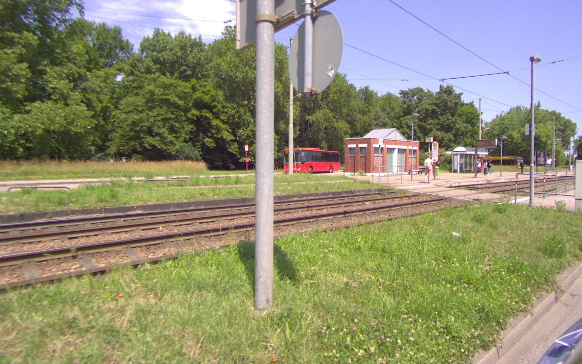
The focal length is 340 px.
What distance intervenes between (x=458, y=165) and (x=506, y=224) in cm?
3816

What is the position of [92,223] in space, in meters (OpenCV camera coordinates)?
(-4.62, 0.92, 8.01)

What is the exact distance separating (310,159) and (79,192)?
33.1 m

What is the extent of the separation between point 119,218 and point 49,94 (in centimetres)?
2933

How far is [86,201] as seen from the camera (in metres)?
9.29

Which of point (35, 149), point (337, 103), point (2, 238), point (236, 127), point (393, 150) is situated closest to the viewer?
point (2, 238)

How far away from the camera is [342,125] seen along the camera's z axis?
65795mm

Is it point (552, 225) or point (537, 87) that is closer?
point (552, 225)

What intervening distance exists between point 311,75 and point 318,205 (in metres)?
8.83

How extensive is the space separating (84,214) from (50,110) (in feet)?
85.7

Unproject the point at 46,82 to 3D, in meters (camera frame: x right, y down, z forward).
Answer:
(-21.85, -8.57, 30.38)

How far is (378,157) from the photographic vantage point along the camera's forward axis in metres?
31.1

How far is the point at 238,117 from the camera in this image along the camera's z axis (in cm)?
4819

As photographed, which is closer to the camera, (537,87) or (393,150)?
(537,87)

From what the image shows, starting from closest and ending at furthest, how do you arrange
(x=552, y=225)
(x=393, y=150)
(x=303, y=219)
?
(x=552, y=225) < (x=303, y=219) < (x=393, y=150)

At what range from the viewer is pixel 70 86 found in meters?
33.1

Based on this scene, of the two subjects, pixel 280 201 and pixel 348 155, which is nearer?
pixel 280 201

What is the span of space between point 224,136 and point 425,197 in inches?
1405

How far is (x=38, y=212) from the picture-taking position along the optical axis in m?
8.19

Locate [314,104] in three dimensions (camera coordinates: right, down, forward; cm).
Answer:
(512, -1621, 7448)

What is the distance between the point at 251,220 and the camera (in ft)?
25.0

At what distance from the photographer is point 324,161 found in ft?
149

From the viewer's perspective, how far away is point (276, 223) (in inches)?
315
